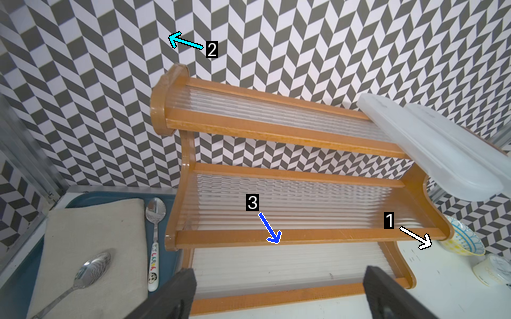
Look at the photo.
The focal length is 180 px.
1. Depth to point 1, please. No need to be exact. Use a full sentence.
Point 1 is at a depth of 535 millimetres.
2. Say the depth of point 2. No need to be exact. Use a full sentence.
The estimated depth of point 2 from the camera is 277 millimetres.
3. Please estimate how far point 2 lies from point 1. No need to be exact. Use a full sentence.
Point 1 lies at a distance from point 2 of about 790 millimetres.
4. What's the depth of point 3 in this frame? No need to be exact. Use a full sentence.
The camera is separated from point 3 by 253 millimetres.
